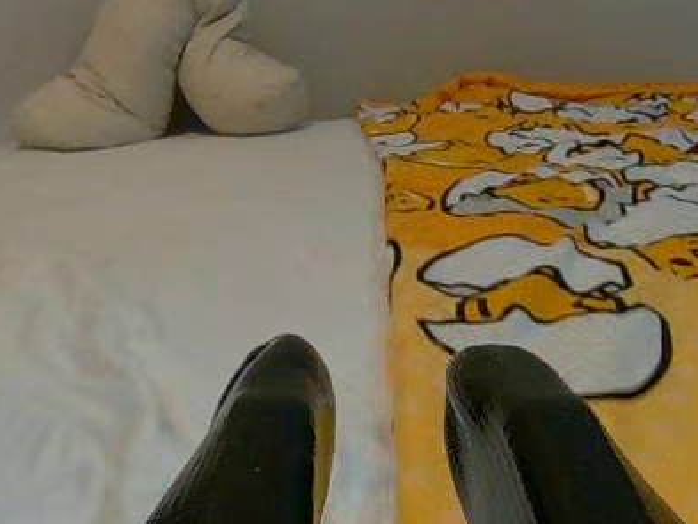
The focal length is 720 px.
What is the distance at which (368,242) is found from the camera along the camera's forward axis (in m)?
0.614

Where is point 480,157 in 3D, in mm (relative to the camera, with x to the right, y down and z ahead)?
(158, -125, 878)

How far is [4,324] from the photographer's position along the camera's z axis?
0.488m

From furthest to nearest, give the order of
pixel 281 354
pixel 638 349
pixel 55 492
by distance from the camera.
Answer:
pixel 638 349, pixel 55 492, pixel 281 354

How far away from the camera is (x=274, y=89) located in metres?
1.146

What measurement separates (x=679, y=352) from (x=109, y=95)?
0.994 meters

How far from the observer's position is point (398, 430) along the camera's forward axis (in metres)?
0.333

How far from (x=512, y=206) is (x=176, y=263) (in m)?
0.301

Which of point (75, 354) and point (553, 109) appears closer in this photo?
point (75, 354)

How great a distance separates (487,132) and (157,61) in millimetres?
534

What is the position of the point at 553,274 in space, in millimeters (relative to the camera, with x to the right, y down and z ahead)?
(138, 9, 489)

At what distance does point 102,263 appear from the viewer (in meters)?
0.597

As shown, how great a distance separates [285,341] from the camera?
99 mm

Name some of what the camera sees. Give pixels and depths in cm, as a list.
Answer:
- beige curved cushion (162, 43): 114.1 cm

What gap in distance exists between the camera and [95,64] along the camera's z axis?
1.147 m

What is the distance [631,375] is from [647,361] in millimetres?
18

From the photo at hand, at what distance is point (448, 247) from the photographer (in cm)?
56.0

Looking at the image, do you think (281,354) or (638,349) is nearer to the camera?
(281,354)
